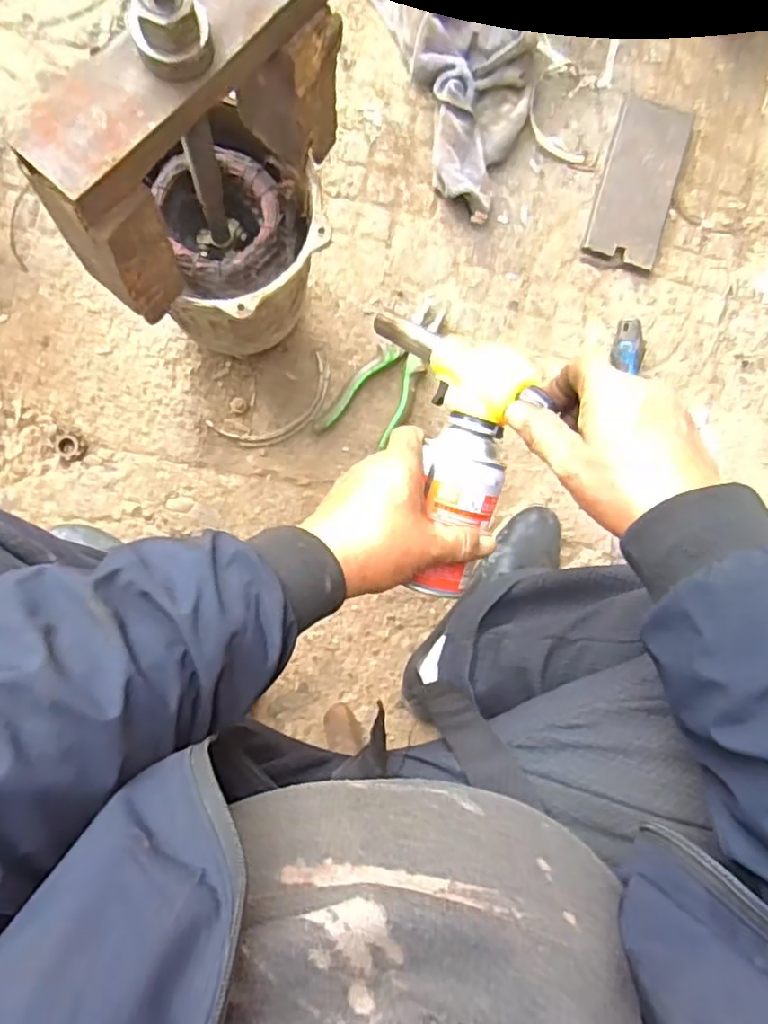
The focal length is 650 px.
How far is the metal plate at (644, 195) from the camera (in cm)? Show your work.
Edge pixels: (659, 105), (614, 265)
Physical size ≈ 19.9 cm
Apparent size = √((659 − 614)² + (265 − 105)²) = 166 px
Distance from the camera = focal length × physical size ÷ apparent size = 650 × 19.9 ÷ 166 = 77.9 cm
